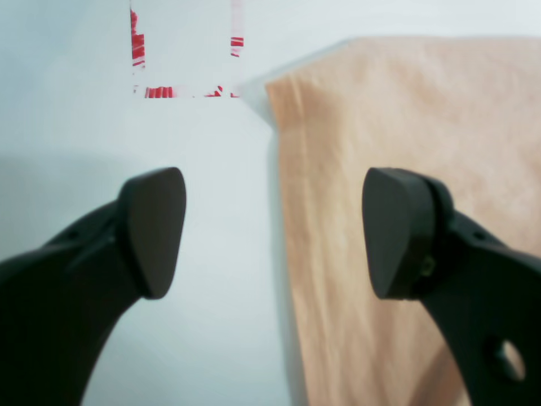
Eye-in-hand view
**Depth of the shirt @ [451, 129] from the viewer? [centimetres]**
20.6

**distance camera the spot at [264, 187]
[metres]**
0.223

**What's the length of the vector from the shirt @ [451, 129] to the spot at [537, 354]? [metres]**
0.188

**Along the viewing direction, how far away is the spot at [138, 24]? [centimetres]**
23.9

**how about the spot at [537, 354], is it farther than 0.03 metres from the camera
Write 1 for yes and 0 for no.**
1

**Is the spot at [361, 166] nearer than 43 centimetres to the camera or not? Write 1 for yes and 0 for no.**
1

